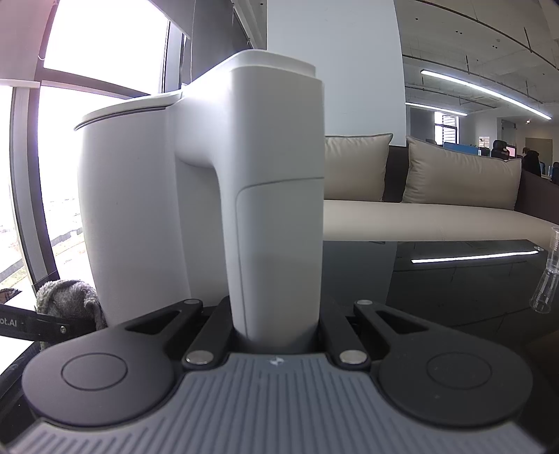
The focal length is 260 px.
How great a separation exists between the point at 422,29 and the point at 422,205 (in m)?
5.287

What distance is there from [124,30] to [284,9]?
122.4cm

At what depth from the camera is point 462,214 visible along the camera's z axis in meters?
1.072

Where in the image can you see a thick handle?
[279,195]

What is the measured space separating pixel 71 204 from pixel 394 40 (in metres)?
2.400

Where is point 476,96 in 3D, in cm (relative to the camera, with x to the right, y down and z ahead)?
(560.7, -355.0, 519.0)

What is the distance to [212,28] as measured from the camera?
258.2 centimetres

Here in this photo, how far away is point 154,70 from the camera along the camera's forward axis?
193.9 centimetres

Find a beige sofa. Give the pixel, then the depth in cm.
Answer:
(436, 219), 98.5 cm

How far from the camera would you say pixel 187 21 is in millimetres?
1844

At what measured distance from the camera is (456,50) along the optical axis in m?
4.256

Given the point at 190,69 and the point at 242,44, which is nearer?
the point at 190,69

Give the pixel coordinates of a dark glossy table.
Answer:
(454, 290)

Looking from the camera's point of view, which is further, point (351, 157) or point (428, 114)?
point (428, 114)

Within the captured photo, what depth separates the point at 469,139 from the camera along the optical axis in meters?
5.822

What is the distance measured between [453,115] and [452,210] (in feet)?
22.095

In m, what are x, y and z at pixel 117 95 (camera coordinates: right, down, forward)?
(-1.136, -0.879, 1.393)

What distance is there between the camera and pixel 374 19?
139.1 cm

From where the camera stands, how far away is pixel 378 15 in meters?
1.376
